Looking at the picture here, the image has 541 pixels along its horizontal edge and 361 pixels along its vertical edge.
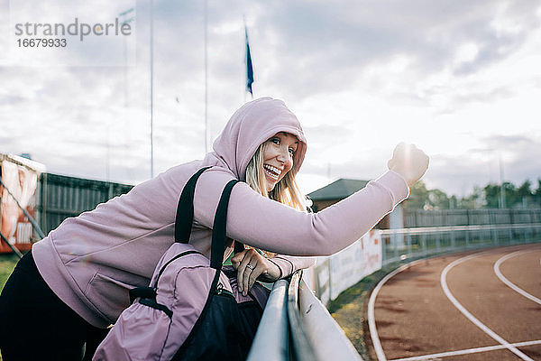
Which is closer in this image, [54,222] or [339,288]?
[339,288]

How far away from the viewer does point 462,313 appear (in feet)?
30.9

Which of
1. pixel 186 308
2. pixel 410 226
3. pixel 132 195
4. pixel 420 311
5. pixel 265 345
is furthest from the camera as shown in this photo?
pixel 410 226

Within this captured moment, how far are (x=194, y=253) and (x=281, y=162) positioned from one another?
0.58 meters

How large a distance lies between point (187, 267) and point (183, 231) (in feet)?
0.62

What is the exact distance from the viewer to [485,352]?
6.79 m

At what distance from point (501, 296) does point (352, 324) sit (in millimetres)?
5480

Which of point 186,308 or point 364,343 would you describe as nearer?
point 186,308

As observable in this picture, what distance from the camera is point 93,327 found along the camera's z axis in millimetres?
1647

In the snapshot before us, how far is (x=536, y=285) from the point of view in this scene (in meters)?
12.8

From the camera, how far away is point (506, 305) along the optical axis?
1033 cm

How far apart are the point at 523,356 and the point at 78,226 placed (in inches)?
279

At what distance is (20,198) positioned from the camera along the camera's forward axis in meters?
11.8

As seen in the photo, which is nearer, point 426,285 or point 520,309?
point 520,309

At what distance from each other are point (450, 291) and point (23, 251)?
11.4 metres

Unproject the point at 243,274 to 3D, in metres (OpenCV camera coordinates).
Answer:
(-0.09, 0.33, 1.56)

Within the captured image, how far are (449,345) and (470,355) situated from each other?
1.67 feet

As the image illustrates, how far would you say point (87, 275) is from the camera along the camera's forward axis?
60.5 inches

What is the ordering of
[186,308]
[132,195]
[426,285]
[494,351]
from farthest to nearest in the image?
[426,285] → [494,351] → [132,195] → [186,308]

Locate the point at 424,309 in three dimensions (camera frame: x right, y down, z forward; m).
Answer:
(3.43, 2.87, 9.82)

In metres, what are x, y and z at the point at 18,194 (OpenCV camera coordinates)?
(-6.68, 0.37, 11.66)

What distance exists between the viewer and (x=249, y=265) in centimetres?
160

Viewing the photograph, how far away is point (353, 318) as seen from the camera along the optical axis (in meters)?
8.73
